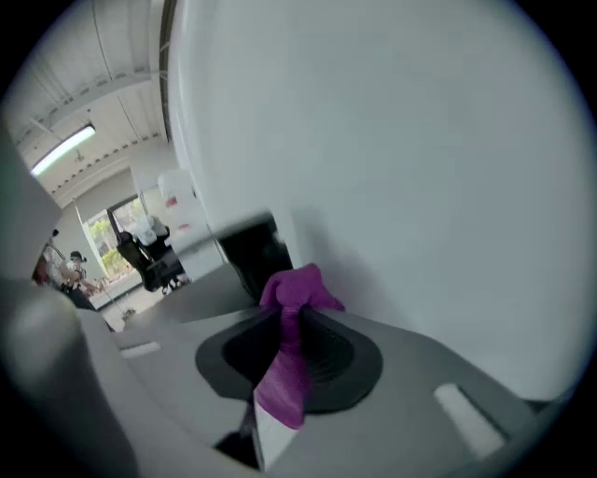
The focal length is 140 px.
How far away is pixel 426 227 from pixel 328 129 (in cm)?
8.4

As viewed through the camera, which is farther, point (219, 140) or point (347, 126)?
point (219, 140)

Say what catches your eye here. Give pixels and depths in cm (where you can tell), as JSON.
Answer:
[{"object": "faucet", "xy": [252, 252], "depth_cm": 11.7}, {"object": "cloth", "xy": [294, 290]}]

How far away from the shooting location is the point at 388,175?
2.64 inches

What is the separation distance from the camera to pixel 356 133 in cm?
6.8

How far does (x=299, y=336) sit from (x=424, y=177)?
129 millimetres

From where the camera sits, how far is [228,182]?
0.263 metres

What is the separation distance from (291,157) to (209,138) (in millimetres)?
291

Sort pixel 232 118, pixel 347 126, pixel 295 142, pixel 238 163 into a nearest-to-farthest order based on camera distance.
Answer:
pixel 347 126
pixel 295 142
pixel 232 118
pixel 238 163

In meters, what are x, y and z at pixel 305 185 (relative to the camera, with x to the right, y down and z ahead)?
(0.006, -0.045, 0.117)

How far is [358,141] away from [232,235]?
0.363ft

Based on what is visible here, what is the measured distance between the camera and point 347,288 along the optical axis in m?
0.132

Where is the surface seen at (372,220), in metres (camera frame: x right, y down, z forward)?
(0.049, -0.011, 0.086)

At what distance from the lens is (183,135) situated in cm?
59.0

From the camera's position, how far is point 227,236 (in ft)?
0.349

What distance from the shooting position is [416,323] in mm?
84

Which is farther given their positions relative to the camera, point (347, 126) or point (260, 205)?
point (260, 205)

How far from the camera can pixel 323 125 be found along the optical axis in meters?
0.079
